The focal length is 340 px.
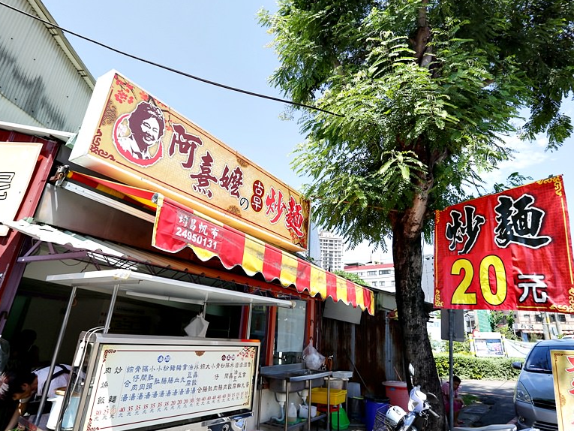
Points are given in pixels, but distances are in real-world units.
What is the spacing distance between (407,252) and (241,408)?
12.8 feet

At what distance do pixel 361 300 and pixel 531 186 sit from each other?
3.68 metres

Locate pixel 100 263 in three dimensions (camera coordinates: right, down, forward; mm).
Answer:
(-2431, 615, 4668)

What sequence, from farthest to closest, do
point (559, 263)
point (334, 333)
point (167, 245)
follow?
point (334, 333), point (559, 263), point (167, 245)

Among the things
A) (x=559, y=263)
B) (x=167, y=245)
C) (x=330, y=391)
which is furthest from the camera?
(x=330, y=391)

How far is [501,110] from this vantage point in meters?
5.44

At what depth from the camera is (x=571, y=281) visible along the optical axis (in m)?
4.67

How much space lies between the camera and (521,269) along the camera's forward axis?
5182 mm

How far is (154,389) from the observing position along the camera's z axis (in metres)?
3.79

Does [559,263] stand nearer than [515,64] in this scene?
Yes

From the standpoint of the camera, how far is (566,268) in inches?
186

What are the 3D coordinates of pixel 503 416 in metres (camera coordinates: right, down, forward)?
(5.90, 5.46, 9.27)

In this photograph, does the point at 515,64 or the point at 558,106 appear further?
the point at 558,106

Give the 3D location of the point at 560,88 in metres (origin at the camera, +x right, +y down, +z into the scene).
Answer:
(5.98, -2.77, 7.16)

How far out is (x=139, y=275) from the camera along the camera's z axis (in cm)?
345

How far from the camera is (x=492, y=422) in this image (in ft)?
28.3

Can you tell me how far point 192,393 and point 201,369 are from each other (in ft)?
0.87

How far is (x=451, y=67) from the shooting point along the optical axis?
18.3ft

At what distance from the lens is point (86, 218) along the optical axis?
16.5 ft

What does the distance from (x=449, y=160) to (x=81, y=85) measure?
439 inches

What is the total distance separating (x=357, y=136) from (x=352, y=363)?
6796 mm

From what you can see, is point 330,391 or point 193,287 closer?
point 193,287

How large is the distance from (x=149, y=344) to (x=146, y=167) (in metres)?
2.55
